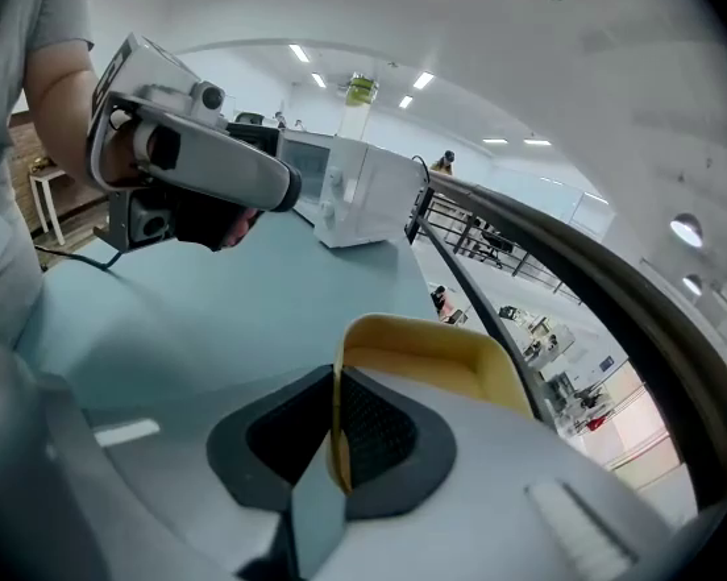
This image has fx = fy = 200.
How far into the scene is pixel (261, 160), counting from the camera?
In this image, the depth of pixel (261, 160) is roughly 7.6 centimetres.
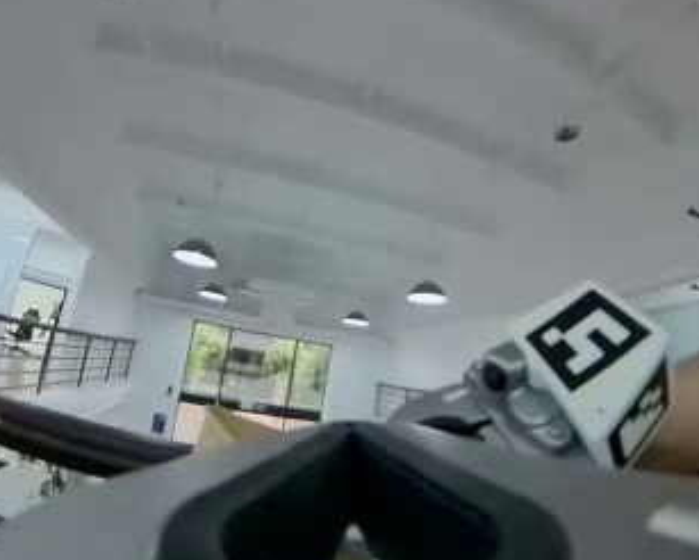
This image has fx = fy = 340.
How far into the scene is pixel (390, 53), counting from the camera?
In this image, the depth of pixel (390, 53) is roughly 262.4 centimetres.
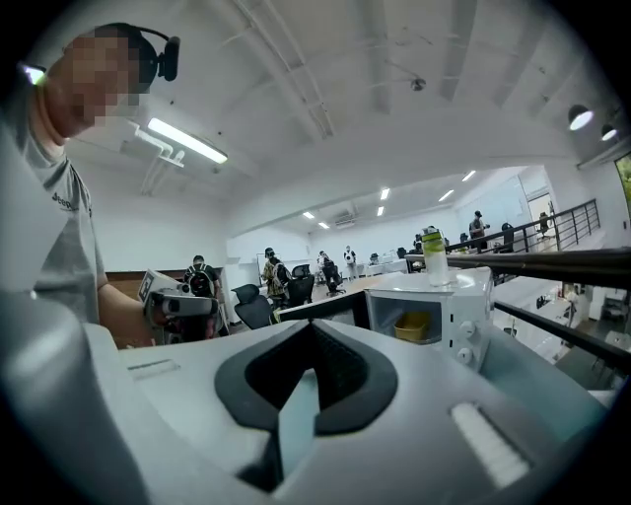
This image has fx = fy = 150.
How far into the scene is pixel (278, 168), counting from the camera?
In this image, the depth of pixel (278, 168) is roughly 283.5 centimetres.
